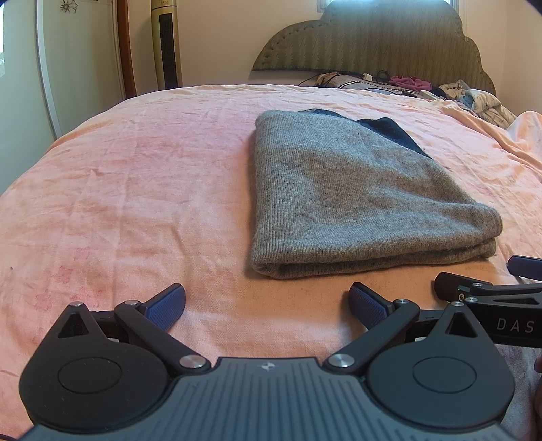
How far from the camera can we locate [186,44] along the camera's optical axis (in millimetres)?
1116

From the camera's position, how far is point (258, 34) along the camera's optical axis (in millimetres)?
1130

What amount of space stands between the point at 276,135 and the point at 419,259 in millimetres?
167

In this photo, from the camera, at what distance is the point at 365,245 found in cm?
14.7

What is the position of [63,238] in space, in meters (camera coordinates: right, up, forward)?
(-0.185, -0.011, 0.176)

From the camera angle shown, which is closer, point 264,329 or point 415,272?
point 264,329

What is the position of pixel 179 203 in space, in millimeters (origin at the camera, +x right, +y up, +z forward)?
(-77, 20, 213)

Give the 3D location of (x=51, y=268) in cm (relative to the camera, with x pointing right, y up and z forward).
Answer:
(-17.6, -3.4, 15.0)

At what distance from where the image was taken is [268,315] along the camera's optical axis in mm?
136

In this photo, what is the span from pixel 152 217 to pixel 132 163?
0.421ft

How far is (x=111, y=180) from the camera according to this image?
24.8cm

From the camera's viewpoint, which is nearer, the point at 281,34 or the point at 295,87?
the point at 295,87

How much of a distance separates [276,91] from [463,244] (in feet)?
1.932

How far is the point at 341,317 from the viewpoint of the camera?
0.134 m

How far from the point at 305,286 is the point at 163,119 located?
1.376ft

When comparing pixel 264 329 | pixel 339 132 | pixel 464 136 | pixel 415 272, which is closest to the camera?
pixel 264 329

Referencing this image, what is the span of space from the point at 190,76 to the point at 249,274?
4.836 feet

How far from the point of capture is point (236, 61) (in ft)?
4.011

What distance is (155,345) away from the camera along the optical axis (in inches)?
2.60

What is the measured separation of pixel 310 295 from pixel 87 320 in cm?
11.8

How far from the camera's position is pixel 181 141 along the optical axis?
1.071 feet

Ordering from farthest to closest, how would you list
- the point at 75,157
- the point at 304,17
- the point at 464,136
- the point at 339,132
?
1. the point at 304,17
2. the point at 464,136
3. the point at 75,157
4. the point at 339,132

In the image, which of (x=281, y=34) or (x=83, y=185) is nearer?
(x=83, y=185)
